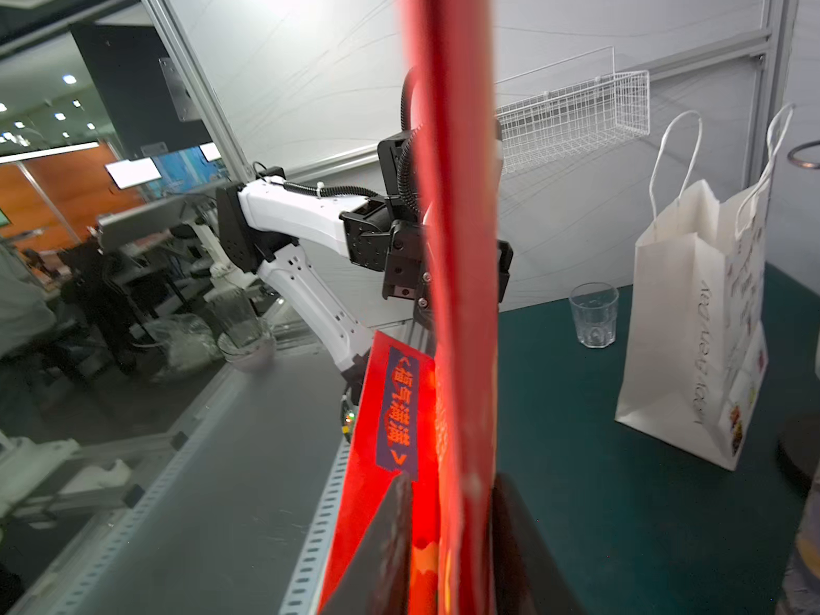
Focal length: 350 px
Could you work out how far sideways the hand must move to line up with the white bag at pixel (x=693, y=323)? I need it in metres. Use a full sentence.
To line the gripper up with the white bag at pixel (x=693, y=323), it needs to move 0.275 m right.

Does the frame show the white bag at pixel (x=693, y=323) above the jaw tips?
Yes.

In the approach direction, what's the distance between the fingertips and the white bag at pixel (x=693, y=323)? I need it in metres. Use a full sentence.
To be level with the white bag at pixel (x=693, y=323), the gripper must still advance 0.282 m.

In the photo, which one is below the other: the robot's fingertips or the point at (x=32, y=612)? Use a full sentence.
In the photo, the point at (x=32, y=612) is below the robot's fingertips.

